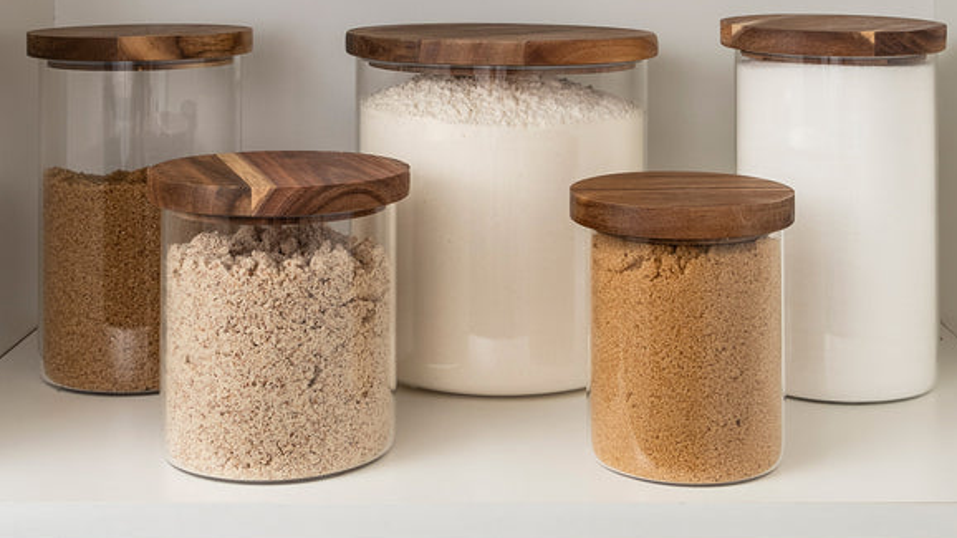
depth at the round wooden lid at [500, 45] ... 43.9 in
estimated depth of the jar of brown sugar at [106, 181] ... 45.9 in
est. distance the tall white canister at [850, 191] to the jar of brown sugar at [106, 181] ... 15.1 in
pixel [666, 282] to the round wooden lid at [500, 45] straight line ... 6.7 in
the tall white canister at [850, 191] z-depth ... 44.9 in
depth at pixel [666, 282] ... 40.1 in
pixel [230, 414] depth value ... 40.5 in
